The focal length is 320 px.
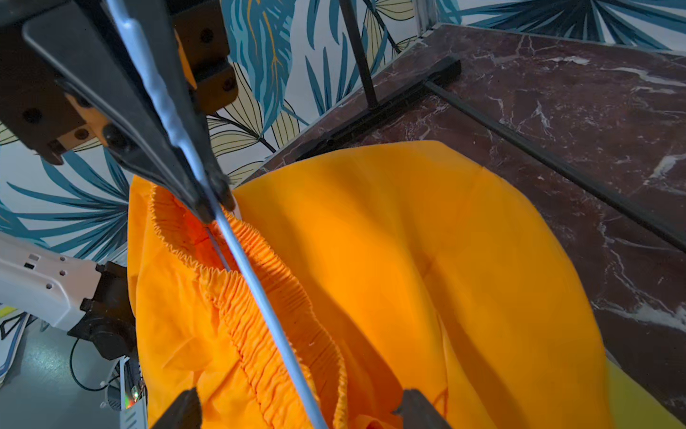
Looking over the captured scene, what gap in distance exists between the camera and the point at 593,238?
359 mm

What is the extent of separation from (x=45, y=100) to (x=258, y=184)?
6.69 inches

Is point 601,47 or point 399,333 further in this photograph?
point 601,47

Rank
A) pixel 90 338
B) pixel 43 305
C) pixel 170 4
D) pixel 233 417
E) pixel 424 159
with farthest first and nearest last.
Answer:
pixel 90 338 → pixel 43 305 → pixel 424 159 → pixel 233 417 → pixel 170 4

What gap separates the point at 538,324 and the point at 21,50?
253 millimetres

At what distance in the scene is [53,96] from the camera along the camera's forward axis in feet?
0.365

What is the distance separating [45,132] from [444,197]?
235 mm

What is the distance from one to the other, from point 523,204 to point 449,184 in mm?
47

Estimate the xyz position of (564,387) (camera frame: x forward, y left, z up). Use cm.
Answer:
(16.7, -10.3, -7.7)

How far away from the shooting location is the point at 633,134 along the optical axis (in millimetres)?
419

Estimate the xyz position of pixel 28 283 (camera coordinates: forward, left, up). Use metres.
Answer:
(0.280, 0.321, -0.066)

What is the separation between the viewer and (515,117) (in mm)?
494

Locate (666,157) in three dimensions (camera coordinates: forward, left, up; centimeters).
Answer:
(39.0, -33.2, 5.4)

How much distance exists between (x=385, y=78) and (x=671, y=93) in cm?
40.0

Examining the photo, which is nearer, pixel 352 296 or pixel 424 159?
pixel 352 296

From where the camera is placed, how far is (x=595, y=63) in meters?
0.505

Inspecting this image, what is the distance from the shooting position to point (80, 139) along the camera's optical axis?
134mm

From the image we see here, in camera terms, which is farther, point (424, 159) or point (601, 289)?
point (601, 289)

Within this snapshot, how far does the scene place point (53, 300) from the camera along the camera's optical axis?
0.954 ft

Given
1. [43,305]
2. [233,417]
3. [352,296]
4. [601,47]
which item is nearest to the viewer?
[233,417]

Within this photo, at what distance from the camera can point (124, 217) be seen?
0.617m

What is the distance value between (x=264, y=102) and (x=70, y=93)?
0.592 meters

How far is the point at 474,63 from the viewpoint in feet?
1.977
